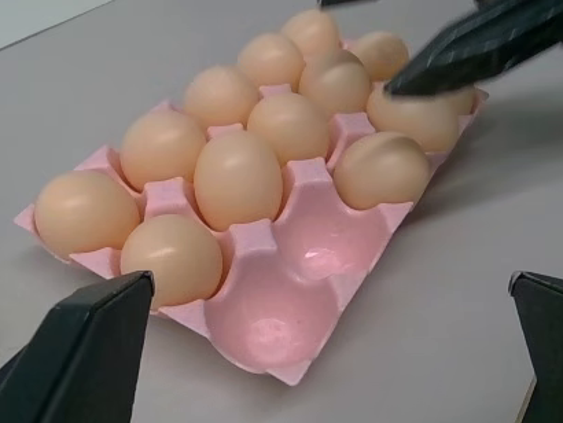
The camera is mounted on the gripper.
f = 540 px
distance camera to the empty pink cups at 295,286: 21.4cm
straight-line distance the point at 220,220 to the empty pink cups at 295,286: 4.2cm
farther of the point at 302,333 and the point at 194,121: The point at 194,121
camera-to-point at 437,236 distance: 26.4cm
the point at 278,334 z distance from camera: 21.0cm
